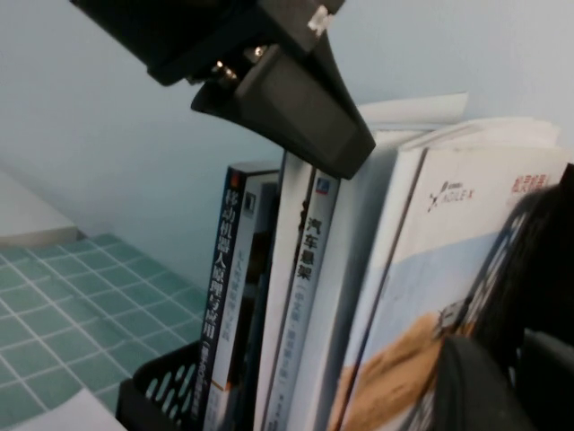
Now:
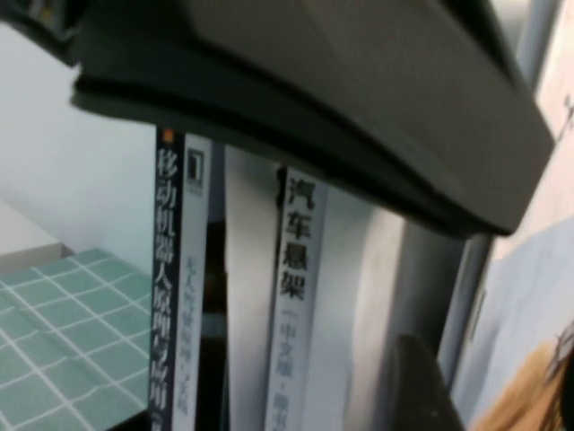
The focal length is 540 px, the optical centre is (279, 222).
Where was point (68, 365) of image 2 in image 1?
[100, 324]
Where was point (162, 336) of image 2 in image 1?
[216, 295]
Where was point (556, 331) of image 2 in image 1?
[438, 308]
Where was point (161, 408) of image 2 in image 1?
[210, 338]
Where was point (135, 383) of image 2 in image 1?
[153, 340]
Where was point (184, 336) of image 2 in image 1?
[231, 295]
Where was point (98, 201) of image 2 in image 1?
[114, 193]
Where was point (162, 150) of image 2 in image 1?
[229, 190]
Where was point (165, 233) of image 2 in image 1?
[225, 236]
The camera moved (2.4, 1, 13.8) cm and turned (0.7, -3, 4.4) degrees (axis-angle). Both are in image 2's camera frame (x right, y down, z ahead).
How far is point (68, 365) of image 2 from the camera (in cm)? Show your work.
In image 1: (100, 324)
Lens distortion: small
Corrected for the turn = (100, 324) rotated by (-0.7, 3, -4.4) degrees = (139, 341)
Parallax in x = 139 - 68 = 71 px
Pixels from centre = 139 - 279 = -140 px
Depth = (focal length * move right - pixels from centre * move ahead) / parallax = (540 * 2.4 - (-140) * 13.8) / 71 = (1296 - (-1932)) / 71 = 3228 / 71 = 45.5 cm
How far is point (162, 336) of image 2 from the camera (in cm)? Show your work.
In image 1: (216, 295)
Lens distortion: small
Corrected for the turn = (216, 295) rotated by (-0.7, 3, -4.4) degrees = (250, 305)
Parallax in x = 250 - 162 = 88 px
Pixels from centre = 250 - 279 = -29 px
Depth = (focal length * move right - pixels from centre * move ahead) / parallax = (540 * 2.4 - (-29) * 13.8) / 88 = (1296 - (-400.2)) / 88 = 1696.2 / 88 = 19.3 cm
